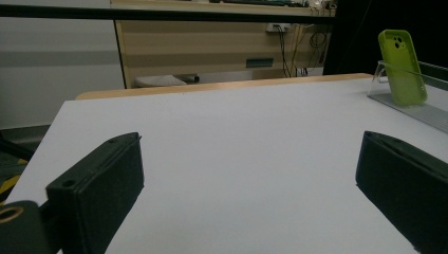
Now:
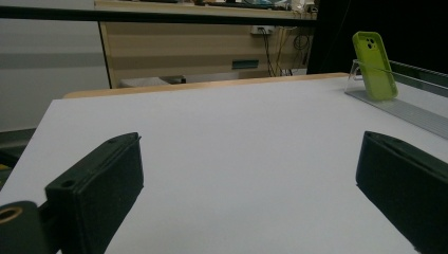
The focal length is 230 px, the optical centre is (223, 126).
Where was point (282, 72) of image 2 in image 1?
[297, 71]
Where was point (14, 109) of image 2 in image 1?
[33, 106]
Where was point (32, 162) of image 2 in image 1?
[40, 167]
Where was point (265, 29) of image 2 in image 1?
[281, 26]
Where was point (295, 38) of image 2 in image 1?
[312, 36]
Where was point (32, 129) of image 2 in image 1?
[48, 127]
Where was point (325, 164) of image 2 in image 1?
[348, 177]
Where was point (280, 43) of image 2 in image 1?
[296, 41]
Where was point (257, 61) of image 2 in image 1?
[272, 60]
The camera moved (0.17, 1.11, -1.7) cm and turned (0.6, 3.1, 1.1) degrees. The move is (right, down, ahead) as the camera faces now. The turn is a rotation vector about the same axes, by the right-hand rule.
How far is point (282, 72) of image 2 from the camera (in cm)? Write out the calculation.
In image 1: (297, 71)
Lens distortion: small
Corrected for the turn = (297, 71) rotated by (-0.6, -3.1, -1.1) degrees = (282, 73)
Disparity in y = 73 - 72 = 1 px, too small to triangulate
Depth ≈ 183.1 cm
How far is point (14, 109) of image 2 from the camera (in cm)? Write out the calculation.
In image 1: (33, 106)
Lens distortion: small
Corrected for the turn = (33, 106) rotated by (-0.6, -3.1, -1.1) degrees = (11, 111)
Disparity in x = 11 - 14 = -3 px, too small to triangulate
Depth ≈ 122.5 cm
